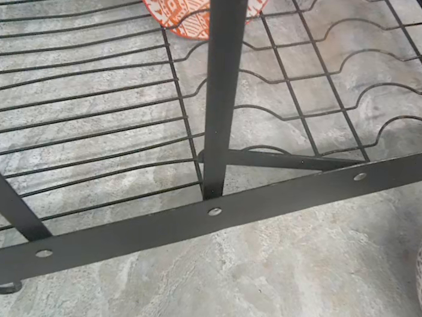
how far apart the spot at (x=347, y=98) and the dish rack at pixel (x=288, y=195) 5.8 inches
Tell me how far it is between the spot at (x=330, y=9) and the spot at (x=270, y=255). 9.5 inches
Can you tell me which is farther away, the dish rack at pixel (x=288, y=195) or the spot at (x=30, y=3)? The spot at (x=30, y=3)
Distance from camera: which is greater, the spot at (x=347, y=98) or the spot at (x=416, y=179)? The spot at (x=347, y=98)
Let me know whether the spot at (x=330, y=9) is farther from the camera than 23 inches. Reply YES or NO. NO
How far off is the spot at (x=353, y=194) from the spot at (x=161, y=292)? 5.7 inches
